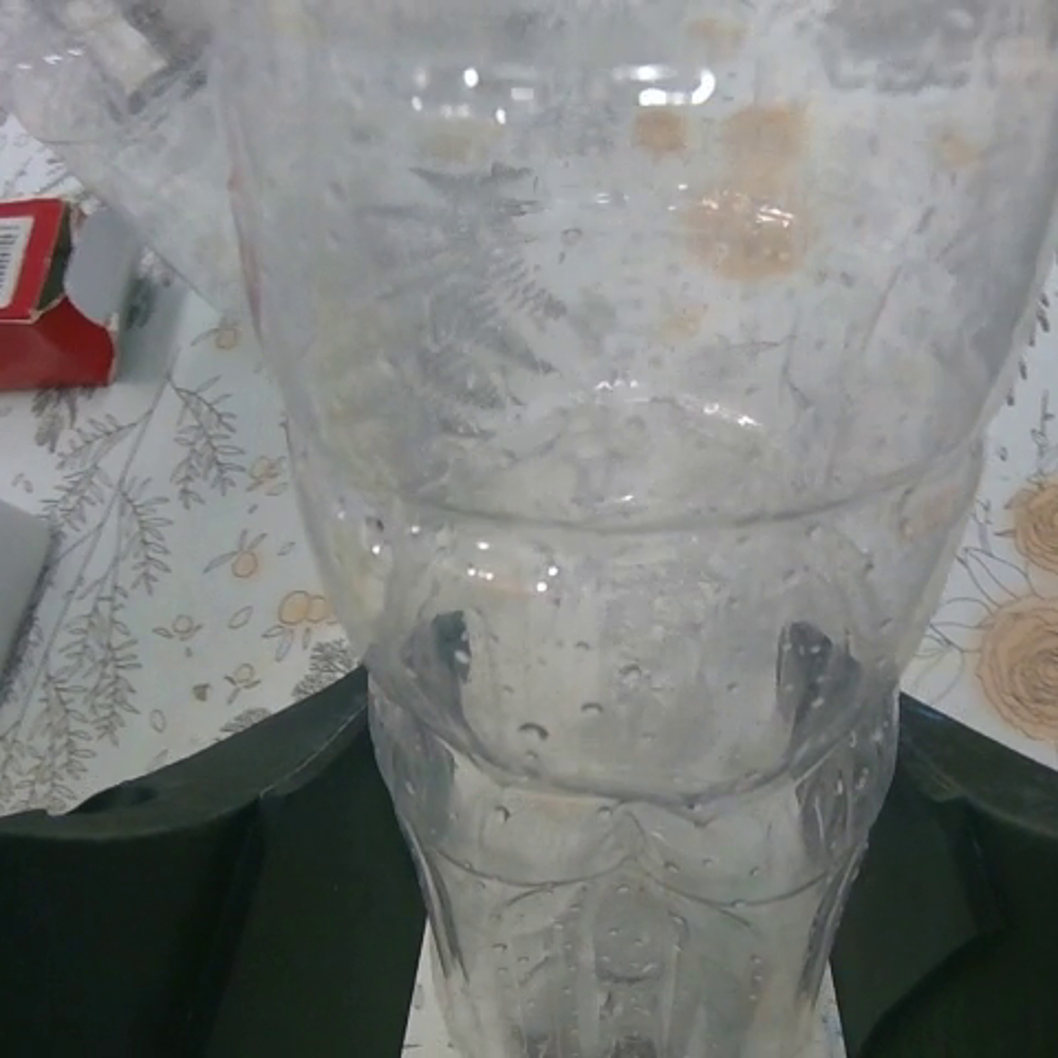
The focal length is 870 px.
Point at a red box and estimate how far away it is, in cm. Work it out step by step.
Position in the image: (34, 307)
Edges: (39, 199), (39, 386)
Size in pixels = 386 - 199 = 187 px
Actual size ≈ 6.3 cm
Depth = focal length * actual size / size in pixels = 870 * 6.3 / 187 = 29.3 cm
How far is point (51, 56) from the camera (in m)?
0.202
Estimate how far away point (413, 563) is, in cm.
26.2
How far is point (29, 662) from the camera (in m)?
0.273
